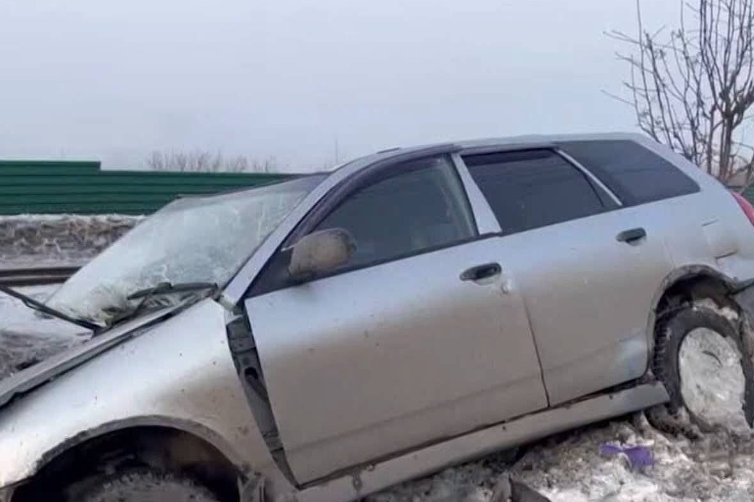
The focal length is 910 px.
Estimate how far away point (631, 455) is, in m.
4.336
